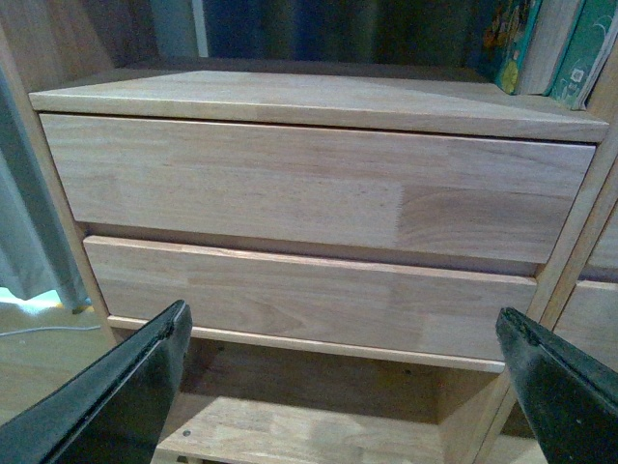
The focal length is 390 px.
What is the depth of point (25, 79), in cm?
39.4
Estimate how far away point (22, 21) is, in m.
0.39
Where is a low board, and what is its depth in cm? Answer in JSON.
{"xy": [289, 436], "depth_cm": 73.0}
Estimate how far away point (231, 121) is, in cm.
38.2
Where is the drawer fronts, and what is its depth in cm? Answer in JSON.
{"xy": [310, 184], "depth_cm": 39.8}
